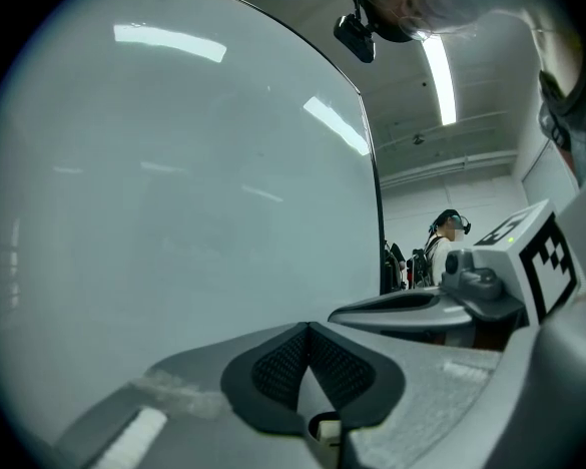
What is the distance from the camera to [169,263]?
0.08 metres

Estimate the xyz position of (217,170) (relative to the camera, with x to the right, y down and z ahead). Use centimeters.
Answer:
(-5.5, -4.7, 10.1)

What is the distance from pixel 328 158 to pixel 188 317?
0.687ft

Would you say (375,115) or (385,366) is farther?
(375,115)

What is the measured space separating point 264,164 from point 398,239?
9.516 ft

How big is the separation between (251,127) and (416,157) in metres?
3.23

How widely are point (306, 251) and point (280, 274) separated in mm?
34

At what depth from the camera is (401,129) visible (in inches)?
73.89

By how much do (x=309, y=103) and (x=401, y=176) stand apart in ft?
9.96

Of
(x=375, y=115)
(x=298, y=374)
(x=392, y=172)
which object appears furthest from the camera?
(x=392, y=172)

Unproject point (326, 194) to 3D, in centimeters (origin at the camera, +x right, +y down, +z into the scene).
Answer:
(3.8, -4.6, 16.8)

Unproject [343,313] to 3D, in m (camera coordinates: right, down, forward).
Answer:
(0.042, 0.067, 0.114)

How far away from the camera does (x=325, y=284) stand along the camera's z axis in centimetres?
15.8

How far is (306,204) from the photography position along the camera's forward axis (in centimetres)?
14.9

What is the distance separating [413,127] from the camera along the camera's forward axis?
5.767ft

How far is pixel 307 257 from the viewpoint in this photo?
145 mm

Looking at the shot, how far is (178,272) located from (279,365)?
0.08 meters

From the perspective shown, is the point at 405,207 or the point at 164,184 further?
the point at 405,207

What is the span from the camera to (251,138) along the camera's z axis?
0.12 metres

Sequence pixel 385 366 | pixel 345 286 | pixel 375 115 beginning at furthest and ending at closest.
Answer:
1. pixel 375 115
2. pixel 345 286
3. pixel 385 366

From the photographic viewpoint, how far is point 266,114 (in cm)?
12.9

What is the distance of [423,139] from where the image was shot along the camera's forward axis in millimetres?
1808
